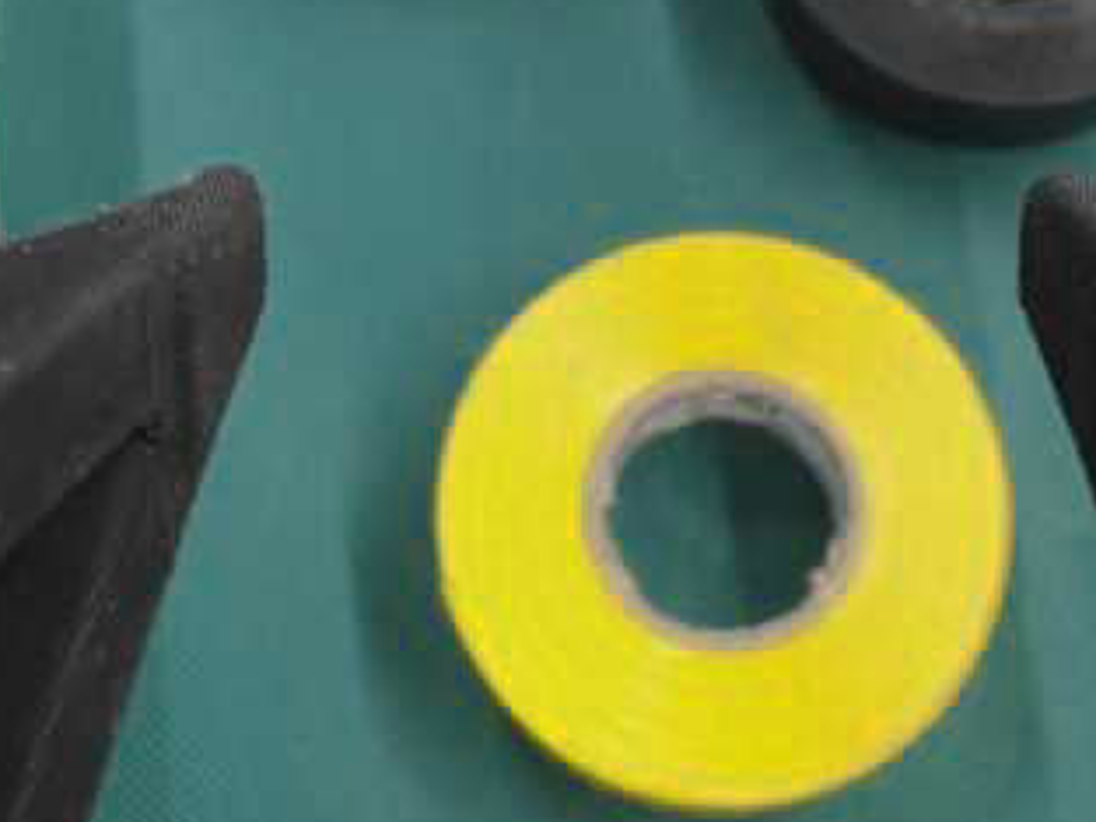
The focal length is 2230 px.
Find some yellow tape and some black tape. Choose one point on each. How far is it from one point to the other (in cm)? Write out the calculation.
Yellow tape: pixel (681, 330), depth ≈ 29.5 cm
Black tape: pixel (922, 50), depth ≈ 30.9 cm
Offset across the image ≈ 5.1 cm
Depth offset = 30.9 - 29.5 = 1.4 cm
Straight-line distance = √(offset across the image² + depth offset²) = √(5.1² + 1.4²) = 5.3 cm
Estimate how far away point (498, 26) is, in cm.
32.9
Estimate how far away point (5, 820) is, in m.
0.122
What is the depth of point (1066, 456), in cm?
30.7
